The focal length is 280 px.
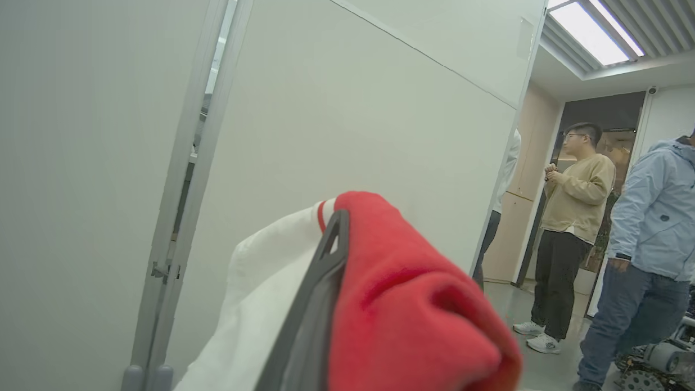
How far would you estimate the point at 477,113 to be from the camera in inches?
40.06

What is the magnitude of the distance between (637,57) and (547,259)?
2.741 metres

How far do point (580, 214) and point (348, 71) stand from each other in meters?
2.011

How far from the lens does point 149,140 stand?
0.600m

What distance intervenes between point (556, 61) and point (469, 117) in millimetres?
3288

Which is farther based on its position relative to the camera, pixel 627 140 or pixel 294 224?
pixel 627 140

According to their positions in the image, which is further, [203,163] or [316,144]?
[316,144]

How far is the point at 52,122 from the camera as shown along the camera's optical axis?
51.9 centimetres

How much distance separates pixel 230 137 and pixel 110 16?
337 mm

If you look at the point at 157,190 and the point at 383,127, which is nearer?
the point at 157,190

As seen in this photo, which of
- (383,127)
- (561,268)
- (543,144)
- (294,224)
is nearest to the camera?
(294,224)

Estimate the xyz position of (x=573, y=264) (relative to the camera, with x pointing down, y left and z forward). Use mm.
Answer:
(478, -1574, 1893)

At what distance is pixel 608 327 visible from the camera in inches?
57.07

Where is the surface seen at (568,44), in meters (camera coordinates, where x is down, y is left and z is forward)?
(-1.748, -2.549, 3.102)

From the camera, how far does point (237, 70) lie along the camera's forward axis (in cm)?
66.0

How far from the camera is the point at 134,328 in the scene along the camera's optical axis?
2.088 feet

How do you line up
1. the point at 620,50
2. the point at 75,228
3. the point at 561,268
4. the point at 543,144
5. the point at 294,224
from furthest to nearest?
1. the point at 543,144
2. the point at 620,50
3. the point at 561,268
4. the point at 75,228
5. the point at 294,224

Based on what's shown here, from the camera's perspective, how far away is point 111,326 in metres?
0.614

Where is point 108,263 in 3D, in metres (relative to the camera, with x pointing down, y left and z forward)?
(0.154, 0.541, 0.597)

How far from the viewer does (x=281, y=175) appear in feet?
2.426

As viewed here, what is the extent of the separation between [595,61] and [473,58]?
11.457ft

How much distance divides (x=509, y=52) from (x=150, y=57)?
117.5cm

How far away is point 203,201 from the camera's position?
665 mm
